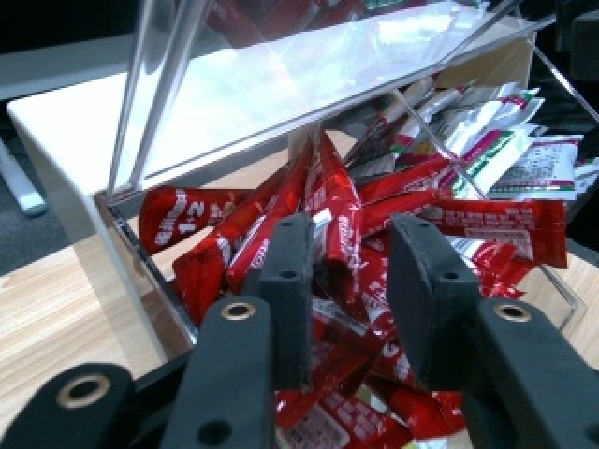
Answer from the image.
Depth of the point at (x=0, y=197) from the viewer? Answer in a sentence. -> The distance between the lens and the point at (x=0, y=197) is 144.5 cm.
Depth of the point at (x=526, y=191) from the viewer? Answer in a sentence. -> The distance between the lens and the point at (x=526, y=191) is 19.9 cm.
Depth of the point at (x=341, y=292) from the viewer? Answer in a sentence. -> The distance between the lens and the point at (x=341, y=292) is 9.6 cm.
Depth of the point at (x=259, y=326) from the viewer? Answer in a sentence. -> The distance between the lens and the point at (x=259, y=326) is 6.2 cm.
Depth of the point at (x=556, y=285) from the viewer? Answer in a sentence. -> The distance between the lens and the point at (x=556, y=285) is 29.8 cm.
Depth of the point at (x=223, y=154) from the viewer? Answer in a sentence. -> The distance between the lens and the point at (x=223, y=154) is 10.7 cm.
